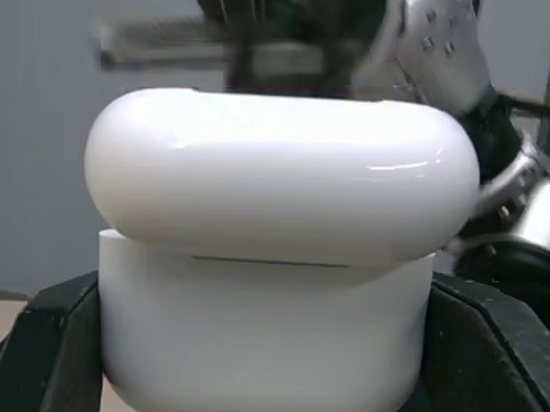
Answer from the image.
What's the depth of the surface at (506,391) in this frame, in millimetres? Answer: 70 millimetres
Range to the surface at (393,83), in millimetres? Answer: 268 millimetres
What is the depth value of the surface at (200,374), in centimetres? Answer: 8.5 centimetres
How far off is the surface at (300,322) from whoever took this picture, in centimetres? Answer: 8.5 centimetres
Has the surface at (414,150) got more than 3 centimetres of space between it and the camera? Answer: yes
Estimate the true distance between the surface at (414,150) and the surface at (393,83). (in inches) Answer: 7.9 inches
